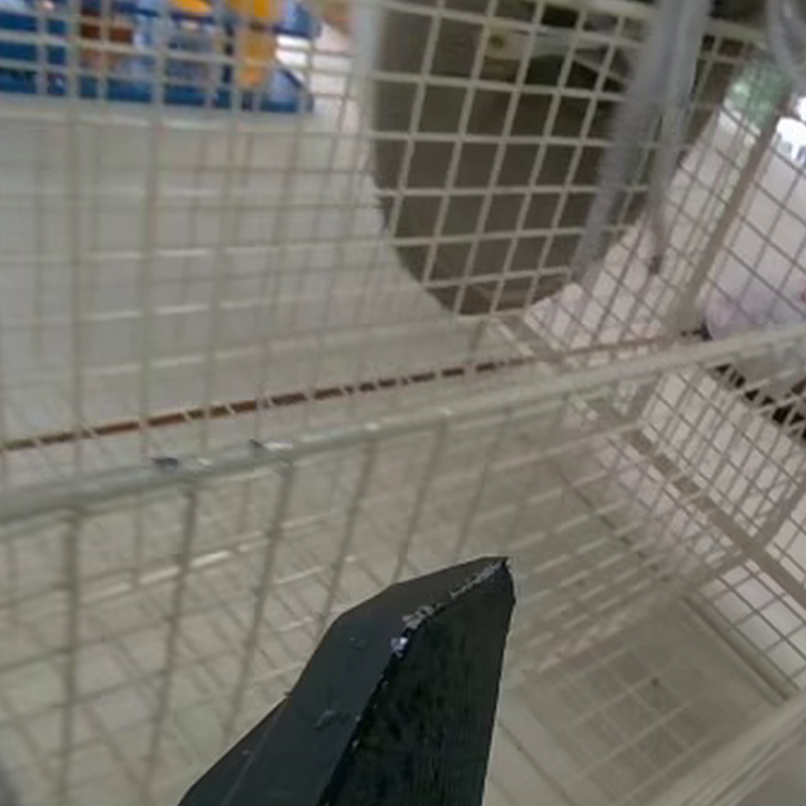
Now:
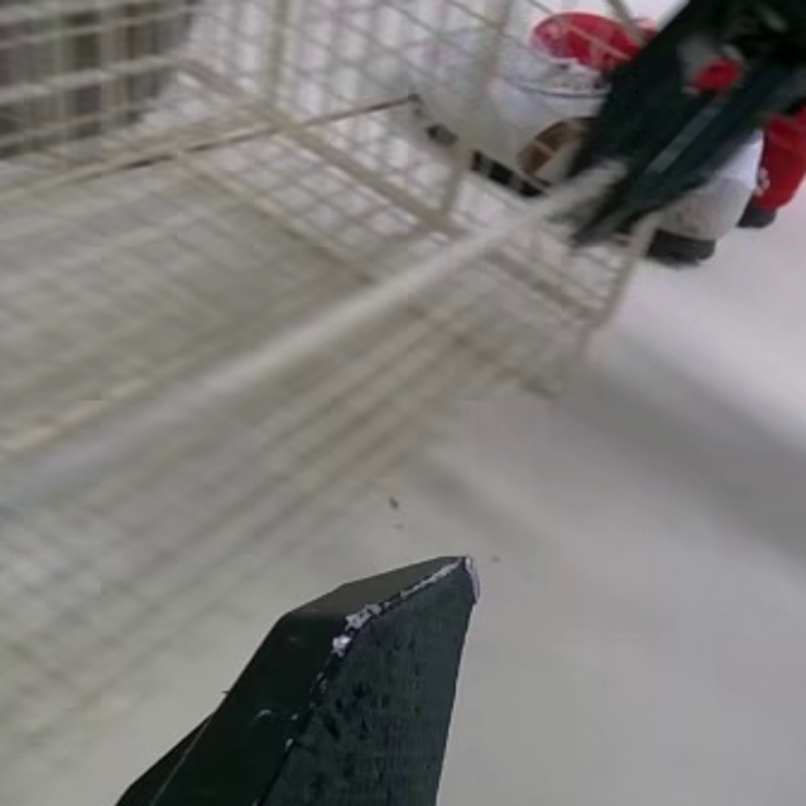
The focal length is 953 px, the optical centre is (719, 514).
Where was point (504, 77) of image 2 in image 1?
[783, 328]
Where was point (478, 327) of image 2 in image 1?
[731, 532]
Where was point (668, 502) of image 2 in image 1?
out of view
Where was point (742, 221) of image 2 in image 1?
out of view
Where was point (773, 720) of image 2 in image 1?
out of view
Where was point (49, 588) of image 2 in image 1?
hidden
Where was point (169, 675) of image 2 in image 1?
hidden
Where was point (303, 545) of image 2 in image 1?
[577, 696]
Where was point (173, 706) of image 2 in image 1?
out of view
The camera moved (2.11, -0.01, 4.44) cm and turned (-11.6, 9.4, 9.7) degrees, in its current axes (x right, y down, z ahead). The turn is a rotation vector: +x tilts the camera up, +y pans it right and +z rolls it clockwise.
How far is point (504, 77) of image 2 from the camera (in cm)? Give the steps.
In image 1: (783, 328)
Lens distortion: small
With the camera's turn undone = (783, 328) rotated by (11.6, -9.4, -9.7) degrees = (574, 120)
Shift in x = 574 - 504 = 70 px
Pixels from centre = 574 - 719 = -145 px
Depth = (focal length * move right - pixels from centre * move ahead) / shift = (953 * 2.11 - (-145) * 4.44) / 70 = (2010.83 - (-643.8)) / 70 = 2654.63 / 70 = 37.9 cm
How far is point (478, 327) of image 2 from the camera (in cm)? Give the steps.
In image 1: (731, 532)
Lens distortion: small
With the camera's turn undone = (731, 532) rotated by (11.6, -9.4, -9.7) degrees = (559, 348)
Shift in x = 559 - 478 = 81 px
Pixels from centre = 559 - 719 = -160 px
Depth = (focal length * move right - pixels from centre * move ahead) / shift = (953 * 2.11 - (-160) * 4.44) / 81 = (2010.83 - (-710.4)) / 81 = 2721.23 / 81 = 33.6 cm
